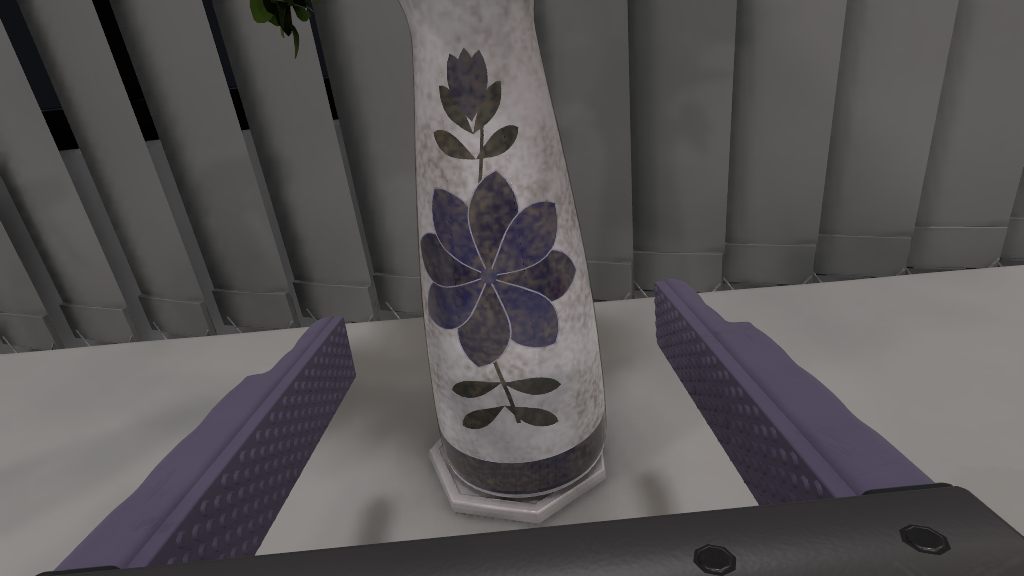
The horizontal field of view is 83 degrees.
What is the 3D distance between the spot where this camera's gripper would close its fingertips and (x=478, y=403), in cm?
4.5

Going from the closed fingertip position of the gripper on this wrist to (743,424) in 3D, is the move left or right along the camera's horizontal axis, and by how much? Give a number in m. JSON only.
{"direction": "right", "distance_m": 0.054}

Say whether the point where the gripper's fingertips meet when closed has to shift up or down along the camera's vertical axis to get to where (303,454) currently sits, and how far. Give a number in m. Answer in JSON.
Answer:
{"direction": "down", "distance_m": 0.030}

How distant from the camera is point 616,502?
26.0 cm

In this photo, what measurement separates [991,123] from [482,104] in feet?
1.54

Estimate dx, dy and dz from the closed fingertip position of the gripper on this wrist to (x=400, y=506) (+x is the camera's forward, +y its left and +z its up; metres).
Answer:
(0.065, 0.049, -0.088)

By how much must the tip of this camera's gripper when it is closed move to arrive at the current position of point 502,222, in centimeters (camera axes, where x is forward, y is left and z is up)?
(0.1, 0.0, 3.9)

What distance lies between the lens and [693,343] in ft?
0.53

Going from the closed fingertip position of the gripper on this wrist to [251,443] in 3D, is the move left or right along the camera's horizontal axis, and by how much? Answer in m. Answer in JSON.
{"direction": "left", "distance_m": 0.056}

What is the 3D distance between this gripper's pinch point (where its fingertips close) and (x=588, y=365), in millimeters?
55

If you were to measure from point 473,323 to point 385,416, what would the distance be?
143mm

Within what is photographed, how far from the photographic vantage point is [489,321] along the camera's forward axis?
222 millimetres

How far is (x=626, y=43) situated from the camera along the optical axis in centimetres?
42.7

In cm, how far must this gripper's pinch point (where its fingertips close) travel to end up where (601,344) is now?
18.9

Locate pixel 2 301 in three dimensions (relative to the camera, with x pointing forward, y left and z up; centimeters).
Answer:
(55.1, 48.8, -1.3)

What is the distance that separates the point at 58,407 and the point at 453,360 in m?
0.33

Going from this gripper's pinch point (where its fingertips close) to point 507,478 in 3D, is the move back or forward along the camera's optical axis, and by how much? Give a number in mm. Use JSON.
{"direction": "forward", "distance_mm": 42}

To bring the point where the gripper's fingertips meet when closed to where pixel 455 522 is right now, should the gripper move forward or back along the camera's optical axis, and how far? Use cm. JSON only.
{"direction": "forward", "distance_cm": 5.2}

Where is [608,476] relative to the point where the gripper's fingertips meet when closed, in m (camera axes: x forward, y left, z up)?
(0.067, -0.050, -0.075)

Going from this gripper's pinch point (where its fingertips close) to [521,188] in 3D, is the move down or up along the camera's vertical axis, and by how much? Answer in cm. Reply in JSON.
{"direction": "up", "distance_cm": 5.1}
